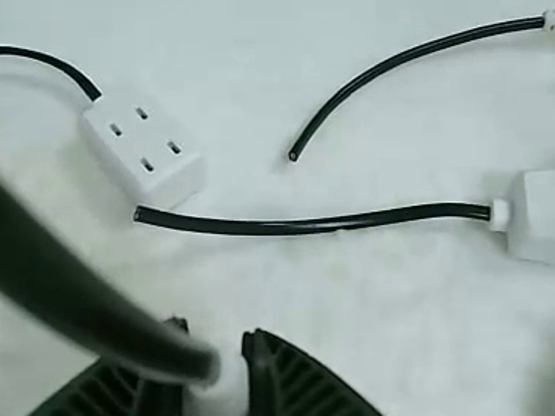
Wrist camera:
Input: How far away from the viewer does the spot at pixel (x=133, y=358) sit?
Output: 78 mm
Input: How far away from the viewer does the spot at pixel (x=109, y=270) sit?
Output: 254 mm
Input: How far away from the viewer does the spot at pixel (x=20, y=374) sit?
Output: 237 mm
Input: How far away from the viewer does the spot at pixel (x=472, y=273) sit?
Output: 243 mm
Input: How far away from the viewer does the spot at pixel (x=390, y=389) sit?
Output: 223 mm
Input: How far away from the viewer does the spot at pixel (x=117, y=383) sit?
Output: 110 mm
